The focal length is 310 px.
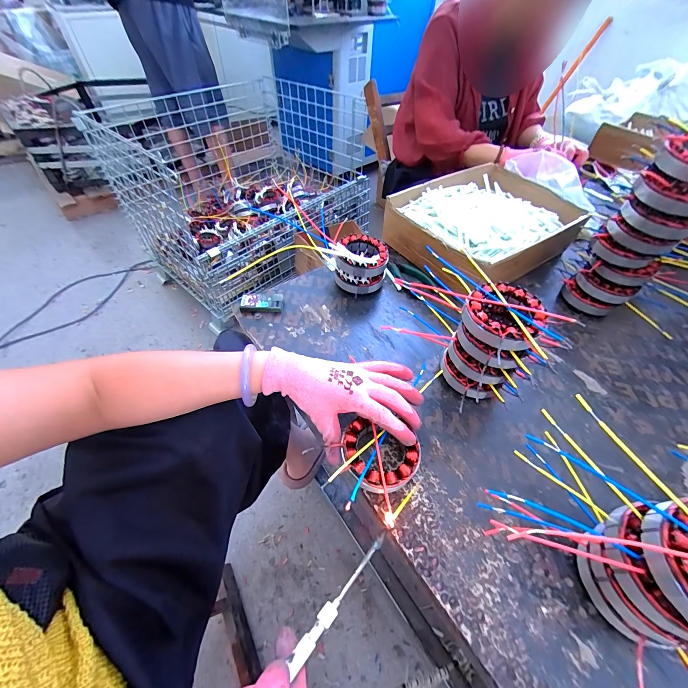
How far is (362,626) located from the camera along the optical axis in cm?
68.8

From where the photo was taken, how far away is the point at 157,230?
1.191 m

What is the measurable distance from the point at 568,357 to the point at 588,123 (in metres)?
1.124

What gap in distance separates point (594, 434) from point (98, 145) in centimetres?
163.7

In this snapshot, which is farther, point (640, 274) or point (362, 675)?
point (362, 675)

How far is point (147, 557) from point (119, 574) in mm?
26

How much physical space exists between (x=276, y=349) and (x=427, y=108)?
33.41 inches

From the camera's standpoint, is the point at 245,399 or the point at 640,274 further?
the point at 640,274

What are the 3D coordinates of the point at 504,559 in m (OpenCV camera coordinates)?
(0.160, 0.214, 0.309)

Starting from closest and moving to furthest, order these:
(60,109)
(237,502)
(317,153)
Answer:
(237,502), (317,153), (60,109)

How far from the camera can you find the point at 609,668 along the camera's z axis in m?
0.262

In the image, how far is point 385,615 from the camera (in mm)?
703

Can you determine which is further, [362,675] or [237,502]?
[362,675]

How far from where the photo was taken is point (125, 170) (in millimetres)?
1105

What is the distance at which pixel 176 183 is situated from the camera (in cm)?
136.8

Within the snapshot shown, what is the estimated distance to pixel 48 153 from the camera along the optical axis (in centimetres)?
166.3

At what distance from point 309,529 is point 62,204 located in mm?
2168

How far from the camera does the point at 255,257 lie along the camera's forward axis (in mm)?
1094

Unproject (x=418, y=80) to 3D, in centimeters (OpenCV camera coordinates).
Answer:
(19.1, -67.5, 79.6)

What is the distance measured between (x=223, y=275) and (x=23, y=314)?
977 mm

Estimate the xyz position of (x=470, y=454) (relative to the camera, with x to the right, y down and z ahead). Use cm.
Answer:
(15.3, 13.3, 37.5)

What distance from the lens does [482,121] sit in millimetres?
856

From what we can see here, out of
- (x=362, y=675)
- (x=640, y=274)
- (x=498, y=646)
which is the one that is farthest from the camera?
(x=362, y=675)
